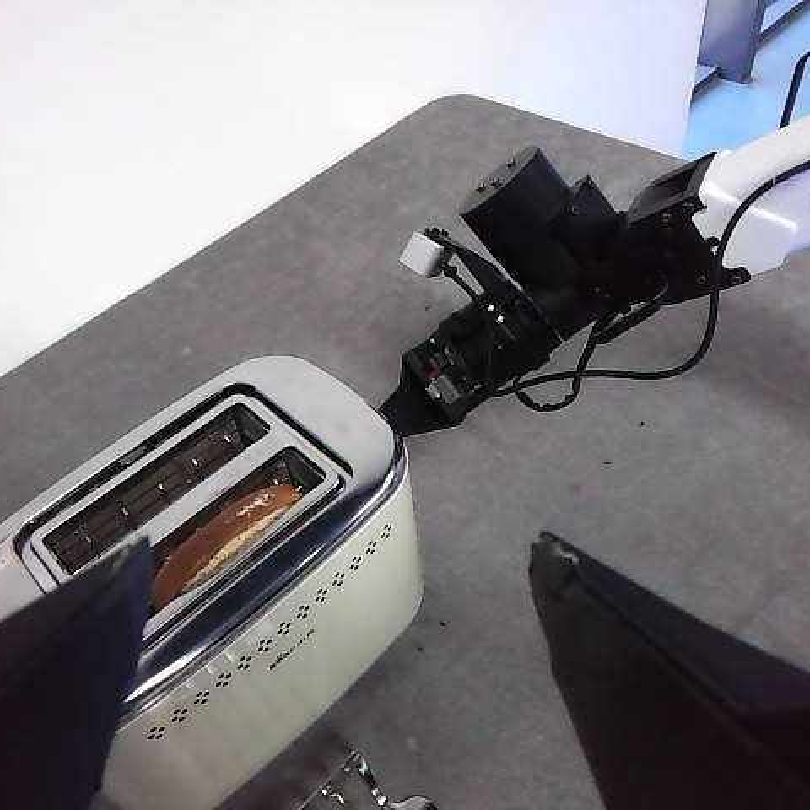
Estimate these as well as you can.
Q1. Question for the scene: gripper goes 16 in ahead in its facing direction — is the toaster @ 257,648 still beyond it?
Options: No | Yes
A1. No

Q2. How close are the fingertips to the bread @ 216,544, distance-wise?
Options: 6.9 in | 11.6 in
A2. 11.6 in

Q3. Need to align with the toaster @ 257,648: what's my horizontal and vertical correction?
Options: 1.8 in to the left, 7.5 in up | 1.8 in to the left, 7.5 in down | 1.8 in to the right, 7.5 in up | 1.8 in to the right, 7.5 in down
A3. 1.8 in to the left, 7.5 in down

